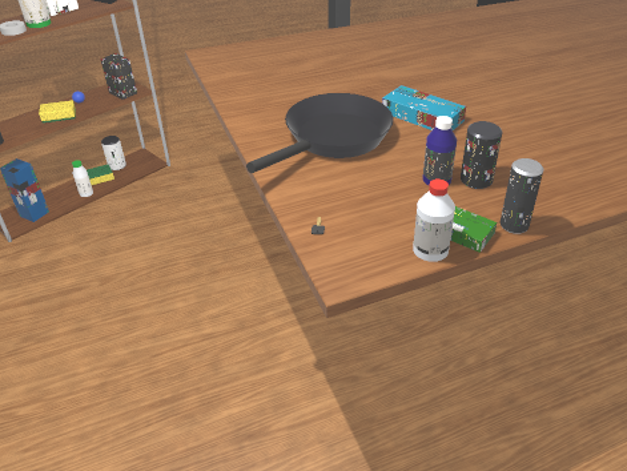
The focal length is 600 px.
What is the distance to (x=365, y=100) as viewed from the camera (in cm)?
138.5

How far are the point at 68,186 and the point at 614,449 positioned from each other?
1977 mm

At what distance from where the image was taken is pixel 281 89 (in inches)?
59.76

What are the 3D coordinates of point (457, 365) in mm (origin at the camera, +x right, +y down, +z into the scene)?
(390, 352, 1608)

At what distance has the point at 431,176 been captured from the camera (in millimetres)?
1164

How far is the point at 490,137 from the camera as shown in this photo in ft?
3.58

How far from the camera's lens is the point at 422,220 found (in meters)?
0.97

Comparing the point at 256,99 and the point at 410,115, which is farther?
the point at 256,99

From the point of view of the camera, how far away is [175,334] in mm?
1727

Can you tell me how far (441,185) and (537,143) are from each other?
1.569 feet

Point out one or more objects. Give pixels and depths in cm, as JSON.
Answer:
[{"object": "box", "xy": [471, 229], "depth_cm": 103.4}, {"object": "bottle", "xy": [439, 152], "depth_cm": 112.3}]

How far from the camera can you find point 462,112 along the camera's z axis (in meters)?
1.35

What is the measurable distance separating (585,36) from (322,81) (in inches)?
34.11

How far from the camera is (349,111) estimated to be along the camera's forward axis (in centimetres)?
140.4

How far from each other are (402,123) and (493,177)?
0.30m

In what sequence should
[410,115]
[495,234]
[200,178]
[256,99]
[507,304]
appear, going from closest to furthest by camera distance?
1. [495,234]
2. [410,115]
3. [256,99]
4. [507,304]
5. [200,178]

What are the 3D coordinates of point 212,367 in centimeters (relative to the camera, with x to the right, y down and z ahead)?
(-26.9, 35.3, 163.4)

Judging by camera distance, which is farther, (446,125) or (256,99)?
(256,99)
